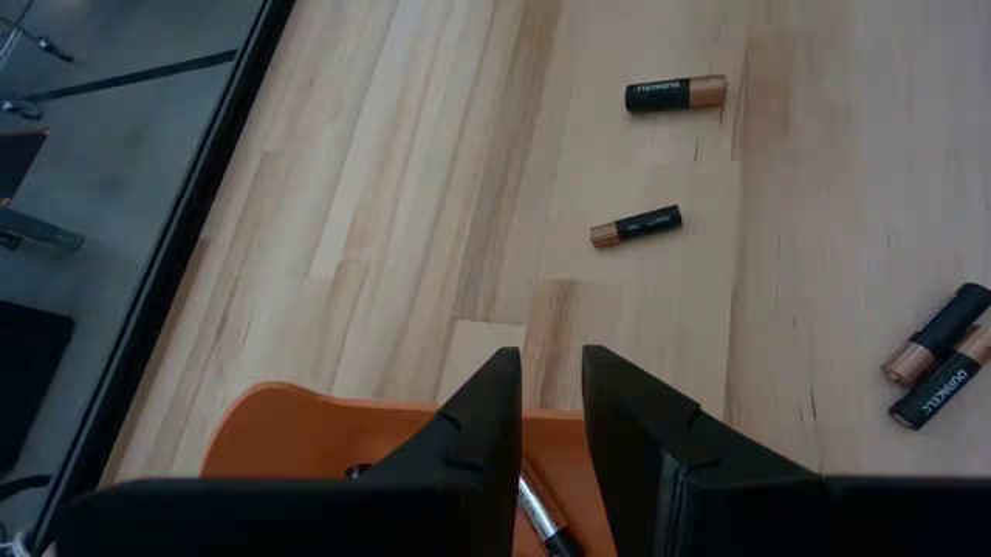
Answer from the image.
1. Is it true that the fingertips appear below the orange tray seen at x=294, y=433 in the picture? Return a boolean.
False.
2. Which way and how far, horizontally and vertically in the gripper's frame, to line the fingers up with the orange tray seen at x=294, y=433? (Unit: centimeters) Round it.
10 cm to the left; 8 cm down.
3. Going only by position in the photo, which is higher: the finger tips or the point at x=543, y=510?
The finger tips.
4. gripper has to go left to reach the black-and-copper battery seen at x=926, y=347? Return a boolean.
False
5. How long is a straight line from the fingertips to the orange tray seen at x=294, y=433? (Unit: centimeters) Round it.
16 cm.
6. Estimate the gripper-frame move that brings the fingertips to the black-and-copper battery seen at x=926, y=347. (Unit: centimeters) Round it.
14 cm to the right; 3 cm down; 6 cm forward.
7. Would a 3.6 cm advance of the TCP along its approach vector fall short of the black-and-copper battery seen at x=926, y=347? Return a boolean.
True
